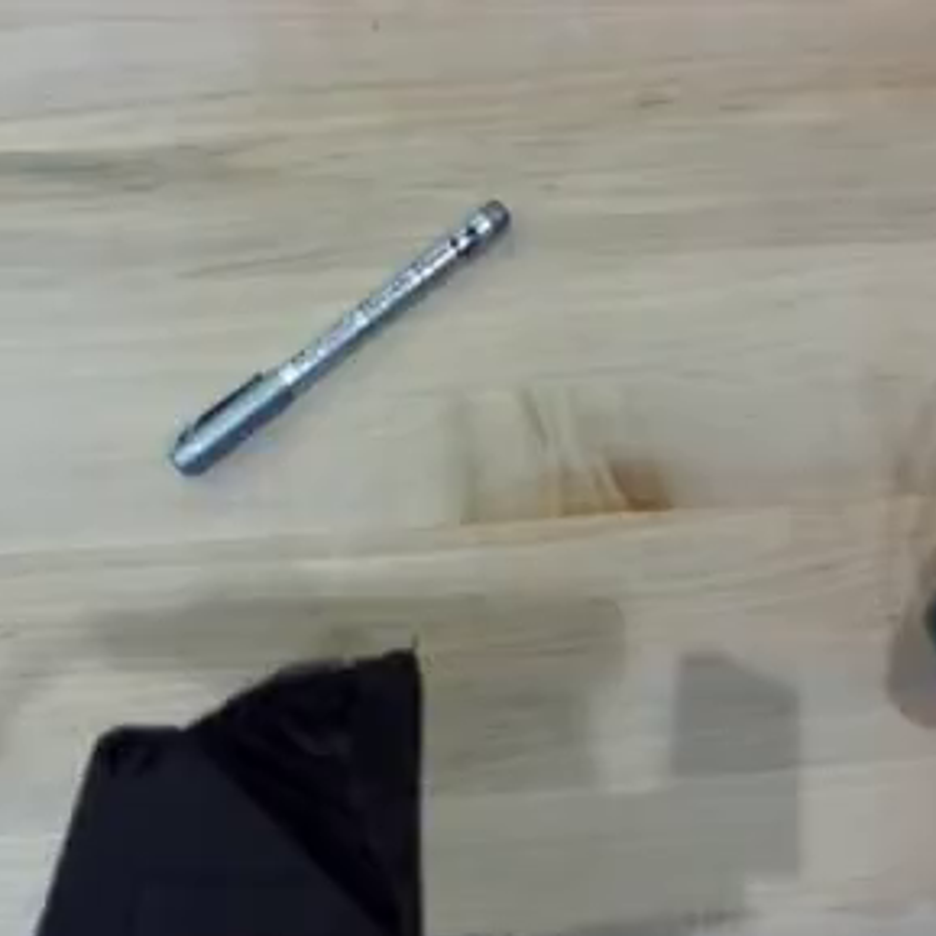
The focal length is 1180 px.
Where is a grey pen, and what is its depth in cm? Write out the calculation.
Position in the image: (273, 390)
Endpoints: (174, 465), (507, 208)
Apparent size = sqrt((507 - 174)**2 + (465 - 208)**2) = 421 px
True size ~ 14.3 cm
Depth = focal length * true size / apparent size = 1180 * 14.3 / 421 = 40.1 cm
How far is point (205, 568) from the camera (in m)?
0.395
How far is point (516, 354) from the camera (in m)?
0.409
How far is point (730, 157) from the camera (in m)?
0.420
